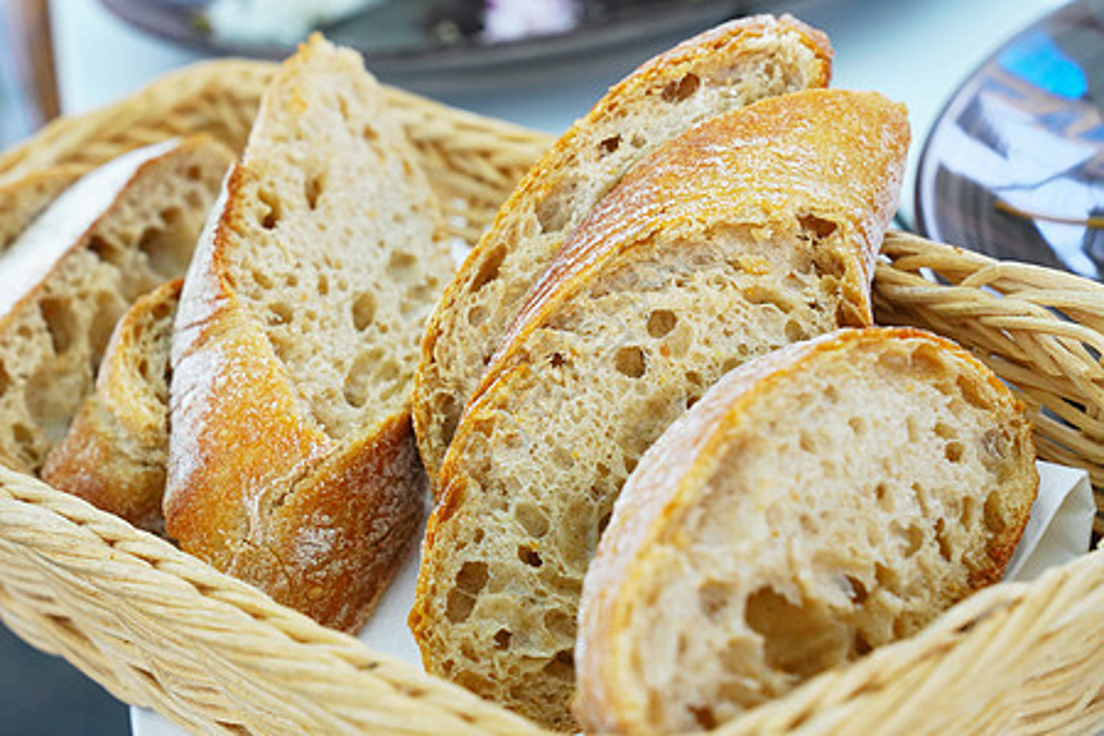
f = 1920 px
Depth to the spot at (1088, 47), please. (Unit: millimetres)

Maybe 411 mm.

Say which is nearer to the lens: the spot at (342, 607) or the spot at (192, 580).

The spot at (192, 580) sits closer.

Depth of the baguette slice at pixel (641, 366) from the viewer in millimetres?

That's 313 mm.

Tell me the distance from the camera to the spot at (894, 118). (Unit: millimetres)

About 340 mm.

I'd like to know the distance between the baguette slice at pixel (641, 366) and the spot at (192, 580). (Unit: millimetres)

Just about 79 mm.

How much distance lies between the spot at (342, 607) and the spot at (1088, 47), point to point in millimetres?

201 mm or so.

